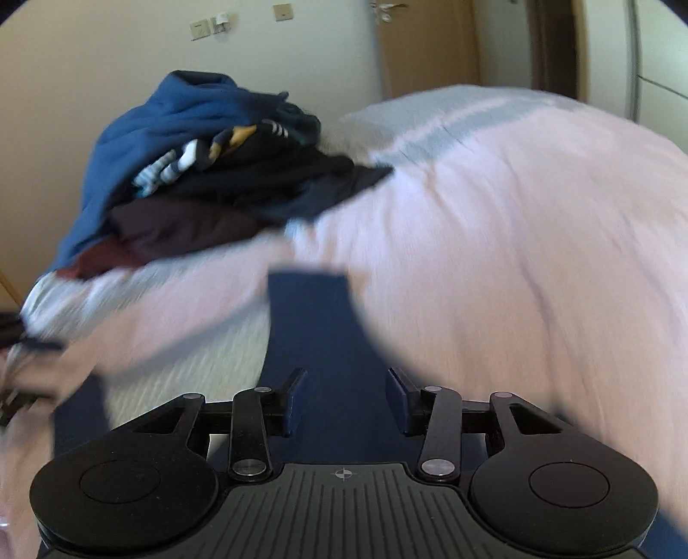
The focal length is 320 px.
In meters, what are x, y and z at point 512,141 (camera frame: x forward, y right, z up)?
(0.420, 0.264, 0.251)

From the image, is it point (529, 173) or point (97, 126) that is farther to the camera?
point (97, 126)

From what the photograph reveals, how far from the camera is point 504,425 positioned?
0.07 meters

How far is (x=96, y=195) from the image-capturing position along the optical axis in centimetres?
31.2

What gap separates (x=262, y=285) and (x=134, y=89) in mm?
1297

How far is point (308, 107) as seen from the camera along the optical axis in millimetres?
1337

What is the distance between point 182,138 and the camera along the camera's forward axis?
31.7cm

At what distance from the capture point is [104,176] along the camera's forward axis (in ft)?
1.02

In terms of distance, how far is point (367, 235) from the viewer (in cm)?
32.0

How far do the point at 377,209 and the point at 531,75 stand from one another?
2.41m

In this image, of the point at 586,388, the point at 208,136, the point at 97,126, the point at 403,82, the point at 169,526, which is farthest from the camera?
the point at 403,82

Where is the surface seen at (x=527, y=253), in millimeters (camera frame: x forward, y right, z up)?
(272, 172, 43)

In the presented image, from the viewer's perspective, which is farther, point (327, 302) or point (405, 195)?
point (405, 195)

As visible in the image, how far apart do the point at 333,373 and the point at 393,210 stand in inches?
7.84

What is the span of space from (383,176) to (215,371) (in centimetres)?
30.4

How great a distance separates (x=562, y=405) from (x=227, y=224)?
1.195 ft

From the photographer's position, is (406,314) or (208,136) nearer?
(406,314)

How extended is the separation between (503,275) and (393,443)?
0.565 ft

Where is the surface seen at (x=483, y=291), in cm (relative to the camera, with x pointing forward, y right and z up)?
(25.3, 11.4, 0.5)

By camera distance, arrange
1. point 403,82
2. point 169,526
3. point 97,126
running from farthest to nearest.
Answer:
point 403,82 → point 97,126 → point 169,526

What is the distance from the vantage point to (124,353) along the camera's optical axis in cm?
24.8

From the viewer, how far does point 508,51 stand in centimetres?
164.9

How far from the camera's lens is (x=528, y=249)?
0.28 m
